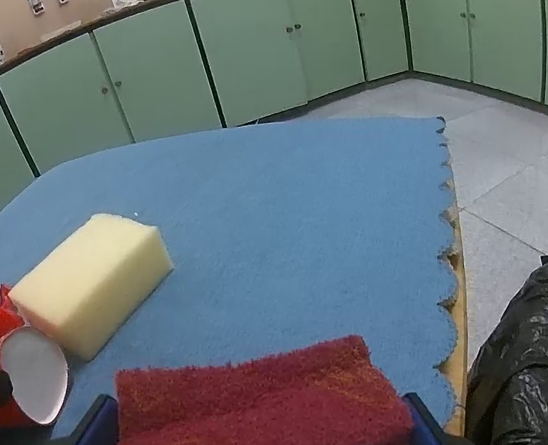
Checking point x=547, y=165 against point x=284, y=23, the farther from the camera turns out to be point x=284, y=23.
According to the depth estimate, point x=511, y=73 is five feet from the camera.
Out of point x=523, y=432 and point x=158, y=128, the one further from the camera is point x=158, y=128.
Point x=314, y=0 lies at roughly six feet from the camera.
